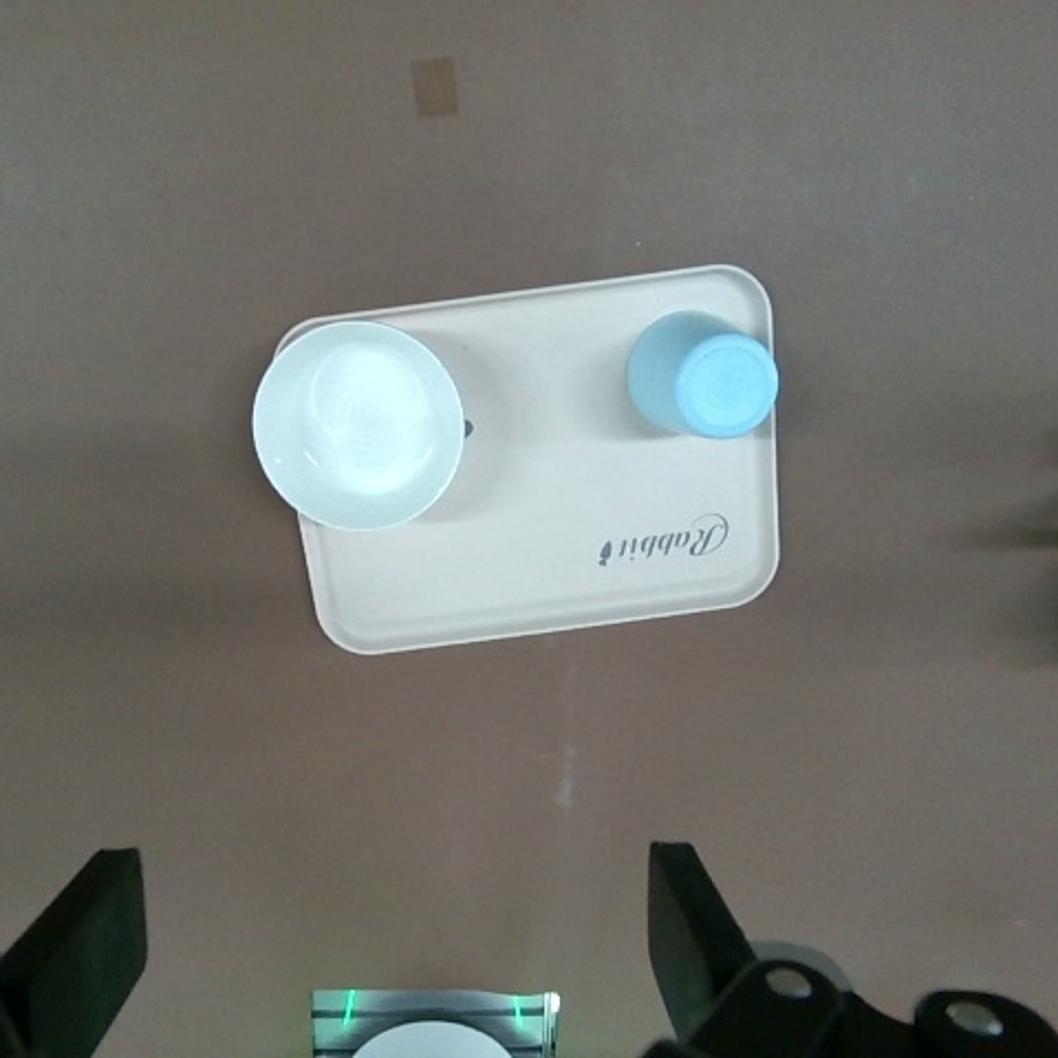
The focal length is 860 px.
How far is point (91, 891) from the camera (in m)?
0.133
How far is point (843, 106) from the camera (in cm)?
49.4
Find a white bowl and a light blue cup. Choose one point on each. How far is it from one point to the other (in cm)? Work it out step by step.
White bowl: at (355, 413), depth: about 51.9 cm
Light blue cup: at (704, 380), depth: about 44.5 cm
Difference across the image: about 19.0 cm
Depth difference = 51.9 - 44.5 = 7.4 cm
Total distance = sqrt(difference across the image^2 + depth difference^2) = sqrt(19.0^2 + 7.4^2) = 20.4 cm
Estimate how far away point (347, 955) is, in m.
0.651
